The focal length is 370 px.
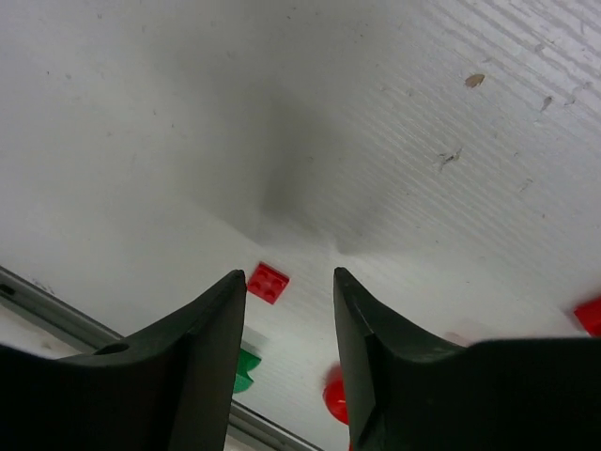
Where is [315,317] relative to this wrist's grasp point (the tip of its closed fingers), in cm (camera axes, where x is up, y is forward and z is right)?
(-2.4, 3.1, 1.1)

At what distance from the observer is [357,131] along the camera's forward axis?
135 millimetres

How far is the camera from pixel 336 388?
0.194 metres

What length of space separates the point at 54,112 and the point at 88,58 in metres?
0.030

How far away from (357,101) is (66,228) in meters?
0.153

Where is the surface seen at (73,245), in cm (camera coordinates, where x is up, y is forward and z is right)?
(-0.9, 18.8, -11.7)

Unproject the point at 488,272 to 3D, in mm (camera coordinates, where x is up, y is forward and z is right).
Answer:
(-18, 152, 77)

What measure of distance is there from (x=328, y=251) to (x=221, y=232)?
0.159 ft

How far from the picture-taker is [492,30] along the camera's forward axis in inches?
4.46

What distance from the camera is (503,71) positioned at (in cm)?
11.8

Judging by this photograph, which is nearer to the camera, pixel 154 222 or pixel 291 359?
pixel 154 222

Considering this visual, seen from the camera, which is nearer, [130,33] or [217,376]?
[217,376]

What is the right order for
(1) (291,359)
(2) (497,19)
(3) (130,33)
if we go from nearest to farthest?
(2) (497,19) → (3) (130,33) → (1) (291,359)

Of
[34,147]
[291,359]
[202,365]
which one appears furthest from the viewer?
[291,359]

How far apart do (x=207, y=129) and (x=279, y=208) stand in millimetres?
42

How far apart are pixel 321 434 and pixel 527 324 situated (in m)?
0.135

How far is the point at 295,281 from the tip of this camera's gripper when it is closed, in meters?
0.024

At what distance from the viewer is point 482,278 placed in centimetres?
15.4

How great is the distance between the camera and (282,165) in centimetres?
14.7

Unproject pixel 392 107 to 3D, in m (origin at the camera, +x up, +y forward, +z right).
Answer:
(0.042, 0.129, 0.032)

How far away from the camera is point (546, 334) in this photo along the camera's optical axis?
0.161m

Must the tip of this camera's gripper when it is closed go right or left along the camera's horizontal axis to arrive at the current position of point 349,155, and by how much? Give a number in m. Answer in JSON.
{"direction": "right", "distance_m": 0.023}

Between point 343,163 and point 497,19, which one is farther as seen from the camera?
point 343,163

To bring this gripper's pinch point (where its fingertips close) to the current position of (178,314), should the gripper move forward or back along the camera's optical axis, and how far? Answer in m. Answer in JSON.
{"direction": "back", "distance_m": 0.052}

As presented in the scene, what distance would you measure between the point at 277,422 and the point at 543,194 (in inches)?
7.47

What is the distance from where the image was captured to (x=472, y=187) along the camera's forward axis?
5.39 inches

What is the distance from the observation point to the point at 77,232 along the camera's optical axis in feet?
0.600
